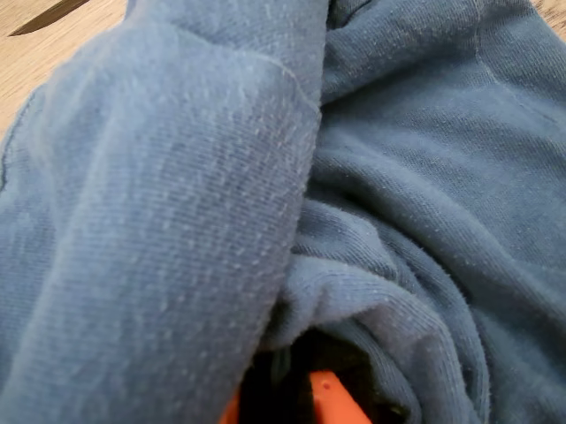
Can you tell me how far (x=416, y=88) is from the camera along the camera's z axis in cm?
11.7
